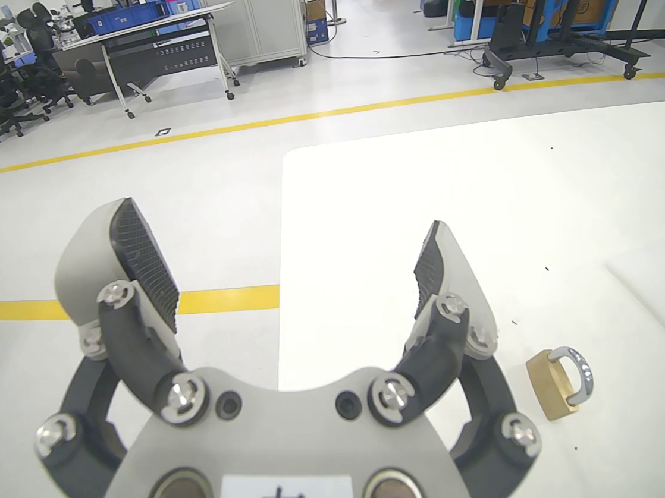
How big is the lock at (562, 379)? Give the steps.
Physical size: about 4.7 cm
Opposite edges: (550, 349), (575, 412)
Size in the image = sqrt((575 - 550)^2 + (412 - 349)^2) = 68 px
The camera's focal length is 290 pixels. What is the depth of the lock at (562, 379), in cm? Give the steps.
Distance = focal length * physical size / size in the image = 290 * 4.7 / 68 = 20.0 cm
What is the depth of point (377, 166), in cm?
44.6
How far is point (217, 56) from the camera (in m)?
2.566
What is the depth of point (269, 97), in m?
2.498
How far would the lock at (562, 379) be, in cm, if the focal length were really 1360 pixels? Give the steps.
Distance = focal length * physical size / size in the image = 1360 * 4.7 / 68 = 94.0 cm
